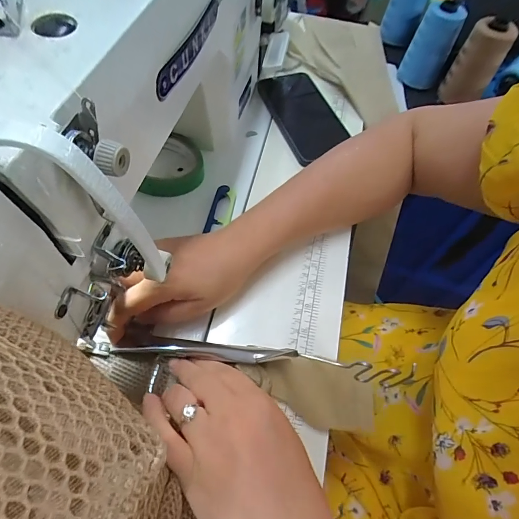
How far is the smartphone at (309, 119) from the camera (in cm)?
47.4
